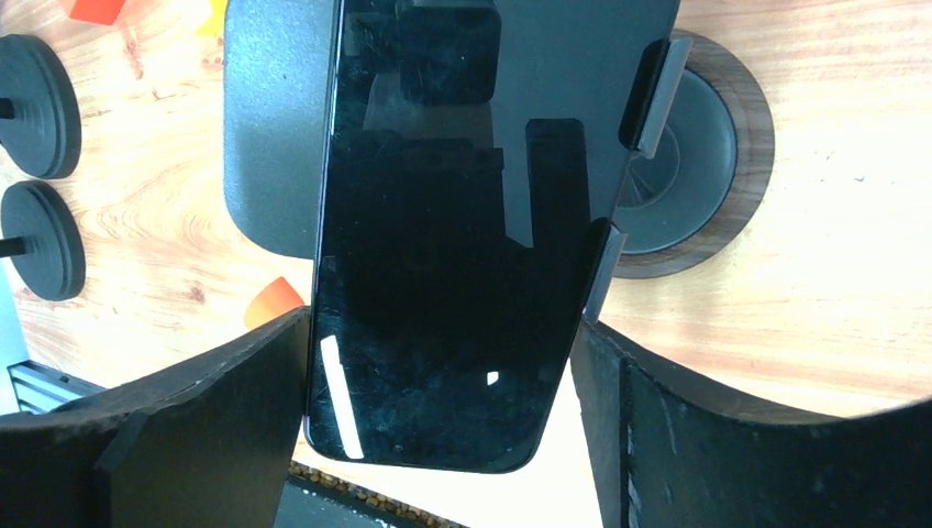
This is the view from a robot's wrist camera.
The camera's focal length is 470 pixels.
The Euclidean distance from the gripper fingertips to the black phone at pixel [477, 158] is 0.062 m.
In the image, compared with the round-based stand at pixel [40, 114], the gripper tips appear lower.
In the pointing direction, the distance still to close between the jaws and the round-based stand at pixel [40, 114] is 0.235 m.
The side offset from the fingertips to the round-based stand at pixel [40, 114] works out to 0.321 m to the left.
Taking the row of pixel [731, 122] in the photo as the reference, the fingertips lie below it.
